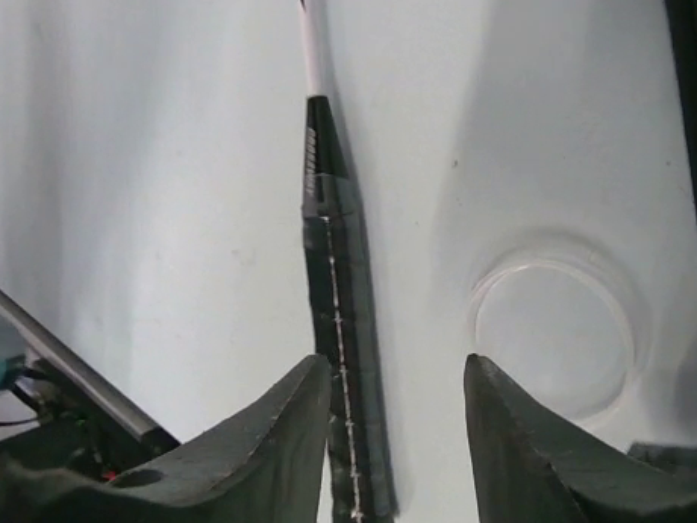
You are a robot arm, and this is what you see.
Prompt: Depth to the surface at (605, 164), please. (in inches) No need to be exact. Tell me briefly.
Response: 7 in, roughly.

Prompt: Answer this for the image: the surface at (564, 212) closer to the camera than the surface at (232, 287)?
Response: yes

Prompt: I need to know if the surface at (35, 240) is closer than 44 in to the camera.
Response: yes

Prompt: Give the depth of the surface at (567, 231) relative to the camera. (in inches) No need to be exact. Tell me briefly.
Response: Depth: 8 in.

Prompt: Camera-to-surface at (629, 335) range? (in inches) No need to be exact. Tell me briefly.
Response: 8 in or so.

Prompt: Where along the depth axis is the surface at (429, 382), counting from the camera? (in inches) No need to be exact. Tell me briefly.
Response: That's 10 in.

